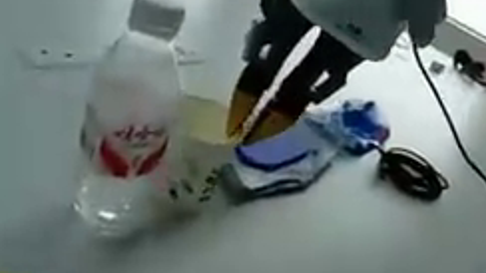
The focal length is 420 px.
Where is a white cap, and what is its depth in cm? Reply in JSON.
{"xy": [156, 14], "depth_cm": 23.3}
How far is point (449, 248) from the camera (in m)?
0.438
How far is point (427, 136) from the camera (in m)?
0.755
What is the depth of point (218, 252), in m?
0.317
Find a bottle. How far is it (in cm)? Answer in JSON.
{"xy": [134, 100], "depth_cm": 24.3}
